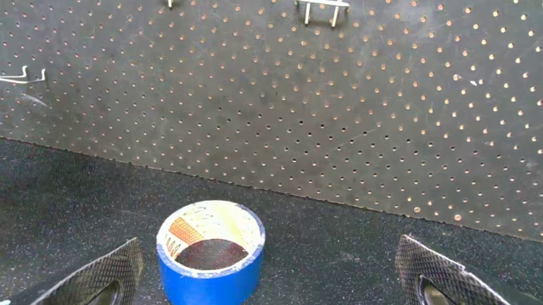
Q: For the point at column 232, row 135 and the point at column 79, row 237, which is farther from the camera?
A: The point at column 232, row 135.
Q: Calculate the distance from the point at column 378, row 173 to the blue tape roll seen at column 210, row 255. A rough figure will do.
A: Approximately 22 centimetres.
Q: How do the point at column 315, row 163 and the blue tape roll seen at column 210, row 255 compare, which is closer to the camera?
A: The blue tape roll seen at column 210, row 255.
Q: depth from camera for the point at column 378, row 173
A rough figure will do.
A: Approximately 35 centimetres.
